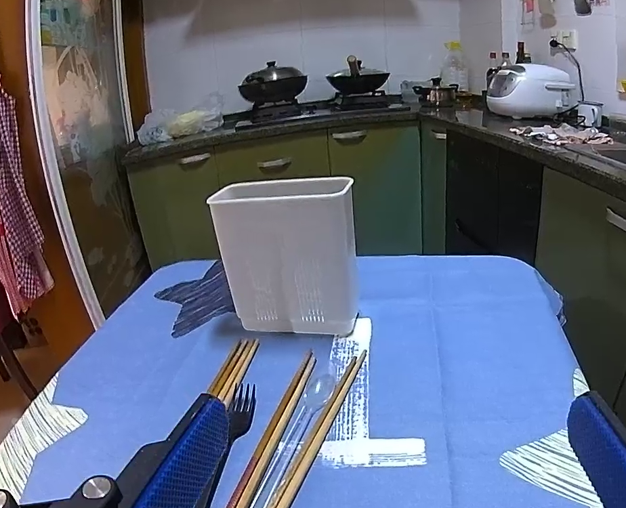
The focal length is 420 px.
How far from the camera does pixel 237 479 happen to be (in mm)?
290

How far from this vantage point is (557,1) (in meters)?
1.293

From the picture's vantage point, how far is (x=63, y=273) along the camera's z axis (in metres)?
1.202

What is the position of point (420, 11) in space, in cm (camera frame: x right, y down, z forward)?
(52.9, -136.7, 198.9)

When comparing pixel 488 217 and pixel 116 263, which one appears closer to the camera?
pixel 488 217

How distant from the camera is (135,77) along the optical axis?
6.016ft

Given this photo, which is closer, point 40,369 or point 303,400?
point 303,400

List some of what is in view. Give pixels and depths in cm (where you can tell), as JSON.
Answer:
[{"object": "black plastic fork", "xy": [234, 427]}, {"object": "white plastic utensil holder", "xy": [287, 251], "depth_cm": 41.4}, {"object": "blue star-patterned tablecloth", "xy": [450, 380], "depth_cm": 35.5}, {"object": "clear plastic spoon", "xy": [309, 411]}]

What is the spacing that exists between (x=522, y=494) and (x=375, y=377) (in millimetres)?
178

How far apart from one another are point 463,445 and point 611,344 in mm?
663

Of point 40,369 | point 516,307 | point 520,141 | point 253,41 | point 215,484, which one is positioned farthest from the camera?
point 253,41

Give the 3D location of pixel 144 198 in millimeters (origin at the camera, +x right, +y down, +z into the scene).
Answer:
(-738, -247, 1704)

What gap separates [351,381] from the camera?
374mm

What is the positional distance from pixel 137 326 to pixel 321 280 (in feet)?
0.919

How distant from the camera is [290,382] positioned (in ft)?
1.273

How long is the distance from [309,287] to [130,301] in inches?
12.94

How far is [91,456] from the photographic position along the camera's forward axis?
0.322 metres

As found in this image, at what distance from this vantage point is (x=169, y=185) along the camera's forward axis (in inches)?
66.71
